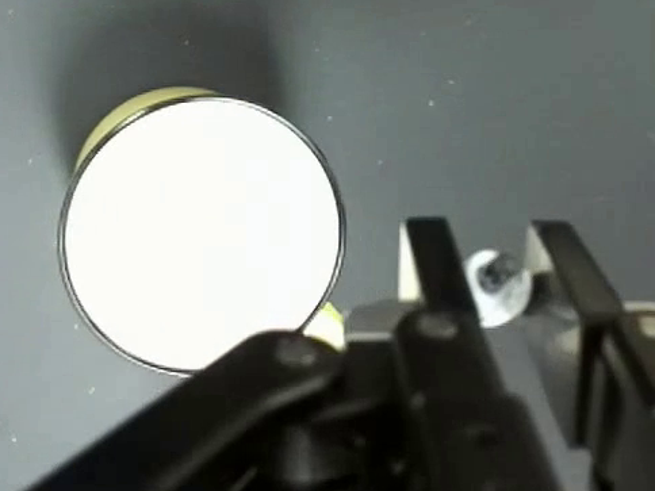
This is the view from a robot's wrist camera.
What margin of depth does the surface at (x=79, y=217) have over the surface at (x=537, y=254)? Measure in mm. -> The gap is 160mm.
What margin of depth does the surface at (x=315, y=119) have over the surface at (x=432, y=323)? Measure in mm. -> The gap is 289mm.
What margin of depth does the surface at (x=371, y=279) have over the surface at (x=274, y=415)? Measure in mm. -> The gap is 333mm.
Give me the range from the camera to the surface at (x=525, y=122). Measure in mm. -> 444mm from the camera.
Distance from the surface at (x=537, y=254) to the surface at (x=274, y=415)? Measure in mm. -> I get 64mm.
